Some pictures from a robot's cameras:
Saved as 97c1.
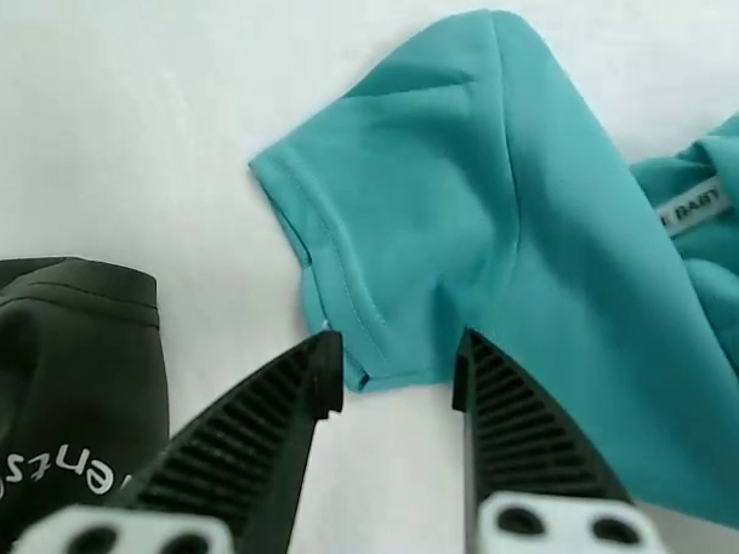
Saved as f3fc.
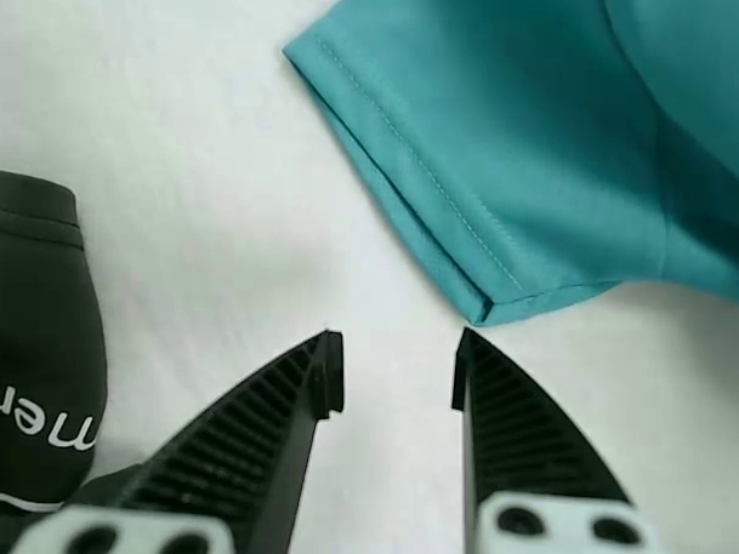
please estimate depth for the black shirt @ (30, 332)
17.1 centimetres

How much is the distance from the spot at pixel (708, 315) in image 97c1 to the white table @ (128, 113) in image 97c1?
22.1 centimetres

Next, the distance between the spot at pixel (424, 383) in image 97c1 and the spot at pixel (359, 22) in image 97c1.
13.7 centimetres

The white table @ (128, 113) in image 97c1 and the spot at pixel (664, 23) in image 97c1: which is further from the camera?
The white table @ (128, 113) in image 97c1

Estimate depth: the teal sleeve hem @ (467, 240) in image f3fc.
17.3 centimetres

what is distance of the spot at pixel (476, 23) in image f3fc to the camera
16.6 centimetres

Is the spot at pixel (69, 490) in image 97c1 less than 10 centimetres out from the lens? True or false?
False

